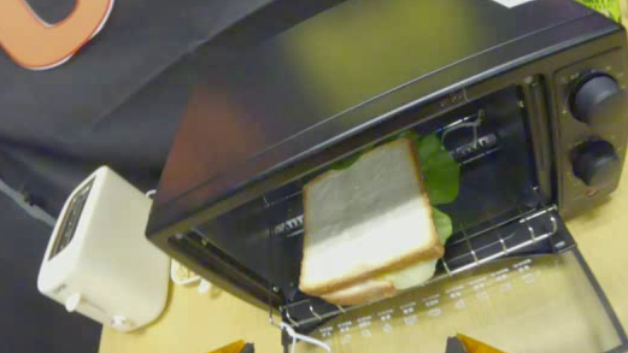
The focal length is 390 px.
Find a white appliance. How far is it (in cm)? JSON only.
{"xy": [101, 251], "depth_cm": 41.6}
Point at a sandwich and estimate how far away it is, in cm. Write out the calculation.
Pixel: (368, 221)
Opposite edges: (301, 257), (430, 202)
Apparent size = √((430 - 301)² + (257 - 202)²) = 140 px
Actual size ≈ 10.5 cm
Depth = focal length · actual size / apparent size = 390 · 10.5 / 140 = 29.2 cm
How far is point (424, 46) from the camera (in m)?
0.23
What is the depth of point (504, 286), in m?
0.31
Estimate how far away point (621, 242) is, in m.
0.28
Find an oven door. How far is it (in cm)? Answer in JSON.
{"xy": [520, 319], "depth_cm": 27.8}
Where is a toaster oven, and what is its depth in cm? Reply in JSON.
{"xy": [401, 117], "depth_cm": 19.6}
